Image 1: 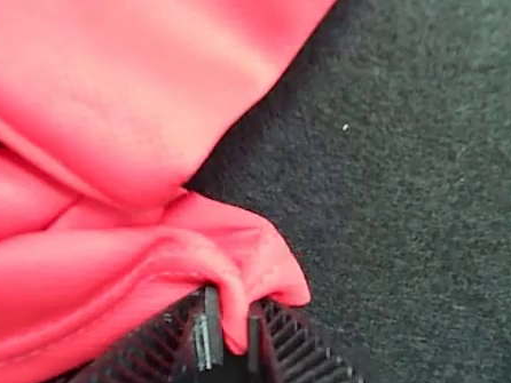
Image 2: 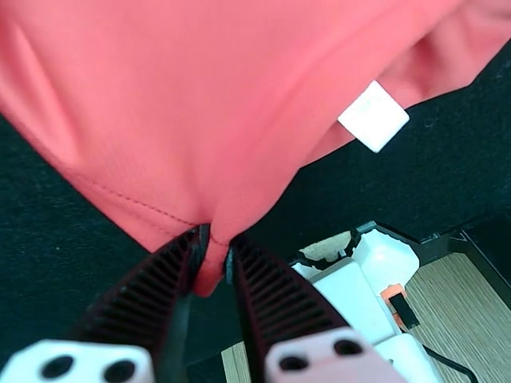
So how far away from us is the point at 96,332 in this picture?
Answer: 8.2 centimeters
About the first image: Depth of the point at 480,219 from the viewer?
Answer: 12.8 centimeters
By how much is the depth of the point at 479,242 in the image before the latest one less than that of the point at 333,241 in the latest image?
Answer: 8.4 centimeters
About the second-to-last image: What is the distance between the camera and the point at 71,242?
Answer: 11.9 centimeters
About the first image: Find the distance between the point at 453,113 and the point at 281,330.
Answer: 6.8 centimeters
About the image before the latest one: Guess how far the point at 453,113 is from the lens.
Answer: 12.8 centimeters
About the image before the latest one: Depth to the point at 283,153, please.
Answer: 13.9 centimeters
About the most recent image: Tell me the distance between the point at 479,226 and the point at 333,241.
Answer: 9.6 centimeters
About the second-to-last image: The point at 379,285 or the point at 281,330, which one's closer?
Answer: the point at 281,330
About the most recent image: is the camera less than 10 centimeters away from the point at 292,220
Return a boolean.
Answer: false
